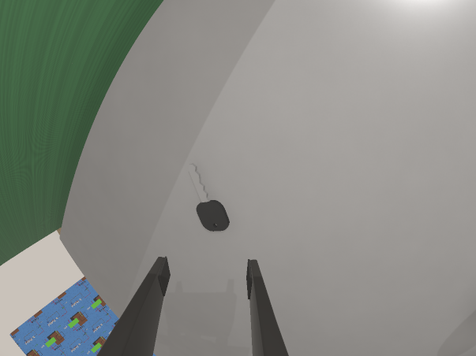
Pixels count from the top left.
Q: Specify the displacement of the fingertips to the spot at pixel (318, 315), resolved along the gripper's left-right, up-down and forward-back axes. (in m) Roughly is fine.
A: Right by 0.09 m, down by 0.09 m, forward by 0.02 m
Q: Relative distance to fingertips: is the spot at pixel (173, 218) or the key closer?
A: The key
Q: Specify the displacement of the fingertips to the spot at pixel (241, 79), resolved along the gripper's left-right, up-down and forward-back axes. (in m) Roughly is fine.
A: Right by 0.02 m, up by 0.09 m, forward by 0.06 m
